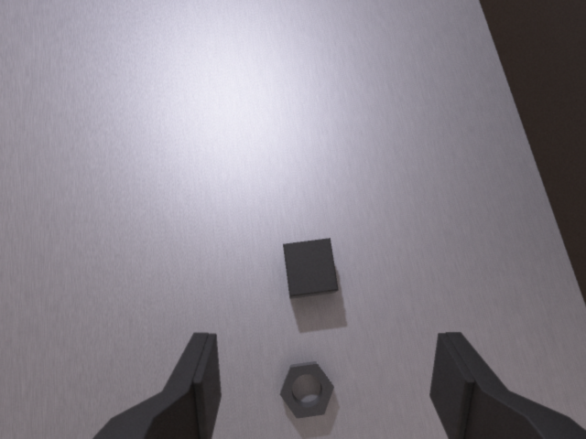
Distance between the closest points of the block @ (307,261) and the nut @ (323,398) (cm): 5.5
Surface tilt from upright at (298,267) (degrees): 90
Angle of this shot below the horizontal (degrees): 76
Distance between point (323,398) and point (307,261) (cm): 11.0
